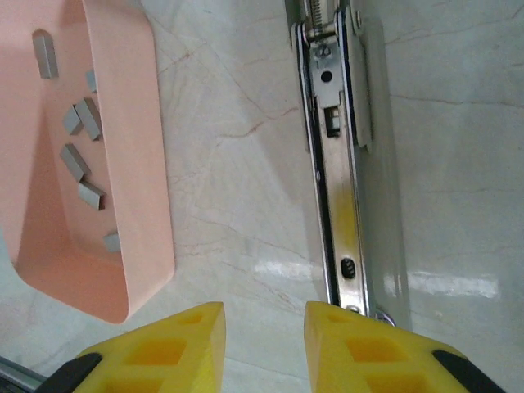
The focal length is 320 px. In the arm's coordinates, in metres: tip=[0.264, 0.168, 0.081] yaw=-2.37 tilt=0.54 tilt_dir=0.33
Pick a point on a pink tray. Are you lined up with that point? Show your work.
Pink tray: at (53, 231)
Where the gripper would land: (315, 259)
Offset right in the image: about -0.220 m
Offset up in the image: about -0.026 m (as if seen from straight overhead; perspective puts the point's pixel above the landing spot)
Image right, in the arm's axes = (cos(yaw), sin(yaw)) = (cos(-2.37), sin(-2.37)) = (-0.717, -0.697)
Image up, in the arm's axes = (-sin(yaw), cos(yaw)) = (0.697, -0.717)
Move = offset right * image right + offset up * image up = -0.220 * (-0.717, -0.697) + (-0.026) * (0.697, -0.717) = (0.140, 0.172) m
Target = tip + move = (0.264, 0.168) + (0.140, 0.172) = (0.404, 0.340) m
Distance to move = sqrt(0.140^2 + 0.172^2) = 0.222 m
Lined up (within 0.02 m)? 0.222 >= 0.02, so no
